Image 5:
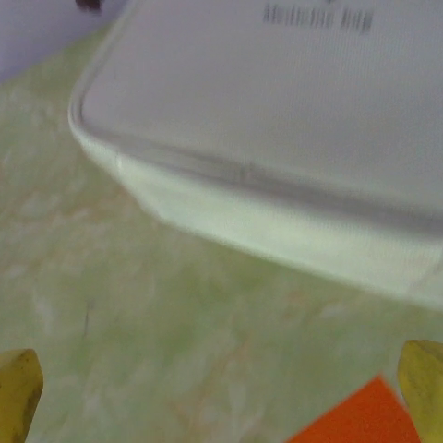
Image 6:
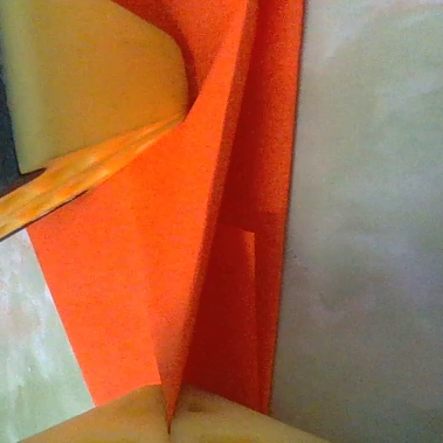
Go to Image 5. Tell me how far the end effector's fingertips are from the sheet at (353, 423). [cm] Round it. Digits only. 14
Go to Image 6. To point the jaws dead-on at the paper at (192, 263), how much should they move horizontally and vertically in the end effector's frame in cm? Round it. right: 0, then up: 3
